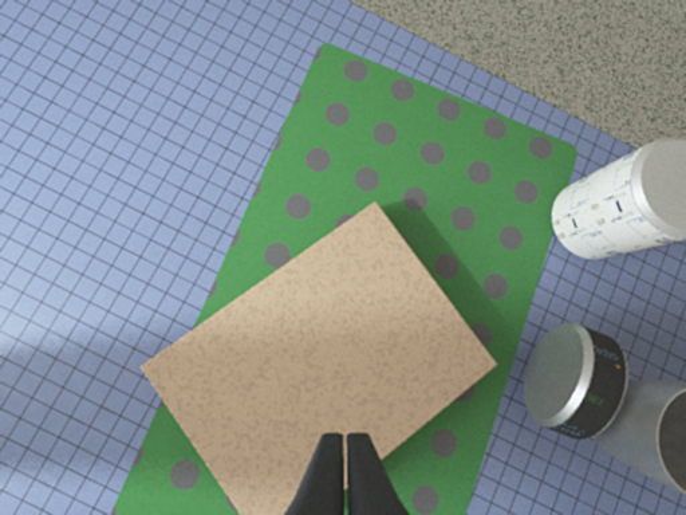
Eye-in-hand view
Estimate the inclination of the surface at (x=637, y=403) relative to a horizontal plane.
88°.
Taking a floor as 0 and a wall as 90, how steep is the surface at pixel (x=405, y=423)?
0°.
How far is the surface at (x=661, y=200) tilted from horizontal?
0°.
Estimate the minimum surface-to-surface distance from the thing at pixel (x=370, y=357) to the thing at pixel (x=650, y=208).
4.9 in.
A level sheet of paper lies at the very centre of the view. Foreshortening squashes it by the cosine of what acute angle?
10°.
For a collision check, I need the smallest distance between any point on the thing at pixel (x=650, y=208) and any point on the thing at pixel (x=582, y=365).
2.7 in.
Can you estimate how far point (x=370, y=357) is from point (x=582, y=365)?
6.0 in.
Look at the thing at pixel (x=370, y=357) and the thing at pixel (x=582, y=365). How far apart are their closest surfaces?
1.4 in.
